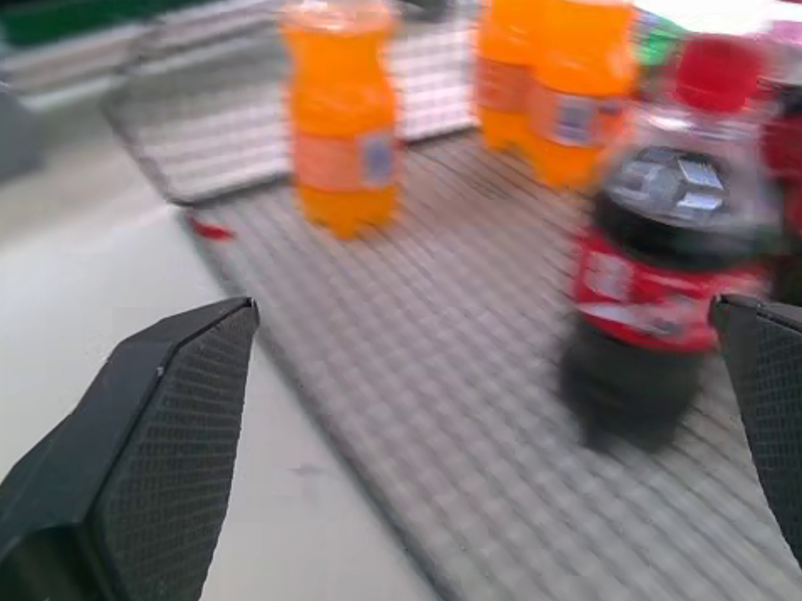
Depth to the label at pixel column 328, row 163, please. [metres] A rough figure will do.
0.34m
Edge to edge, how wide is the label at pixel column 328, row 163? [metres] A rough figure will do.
0.03m
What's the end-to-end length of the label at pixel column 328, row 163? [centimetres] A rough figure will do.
5cm
